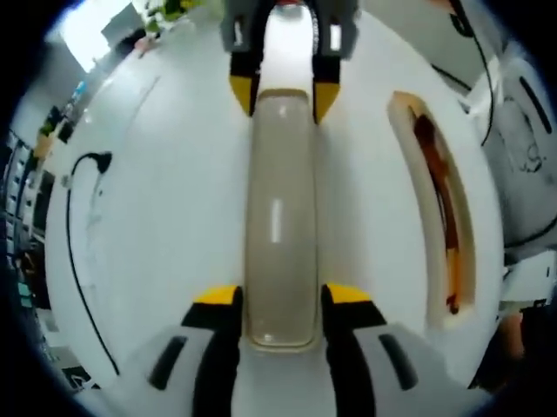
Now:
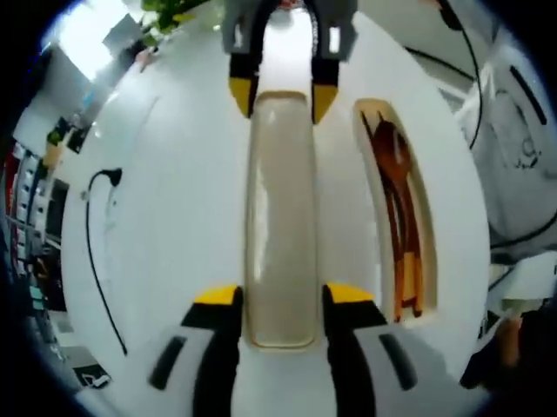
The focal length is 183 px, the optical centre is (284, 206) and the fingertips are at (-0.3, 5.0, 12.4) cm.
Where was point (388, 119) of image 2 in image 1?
[420, 115]
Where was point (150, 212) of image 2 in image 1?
[143, 208]
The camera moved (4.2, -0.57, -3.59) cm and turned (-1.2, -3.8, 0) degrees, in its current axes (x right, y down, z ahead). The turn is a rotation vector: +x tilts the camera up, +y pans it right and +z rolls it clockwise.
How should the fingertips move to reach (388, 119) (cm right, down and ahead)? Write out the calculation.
Match in image 1: (420, 115)
Lens distortion: too large to triangulate
Depth ≈ 17.0 cm
Right of the camera ≈ 12.3 cm
Down from the camera ≈ -10.3 cm
From the fingertips = (right, down, depth) − fingertips = (12.3, -10.3, 17.0) − (-0.3, 5.0, 12.4) = (12.6, -15.3, 4.6) cm
Is that point where the fingertips would close? no
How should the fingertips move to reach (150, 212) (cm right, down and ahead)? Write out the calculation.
Match in image 1: (143, 208)
Lens distortion: too large to triangulate
Depth ≈ 19.8 cm
Right of the camera ≈ -18.1 cm
Down from the camera ≈ 0.8 cm
From the fingertips = (right, down, depth) − fingertips = (-18.1, 0.8, 19.8) − (-0.3, 5.0, 12.4) = (-17.8, -4.2, 7.4) cm
Is that point where the fingertips would close? no
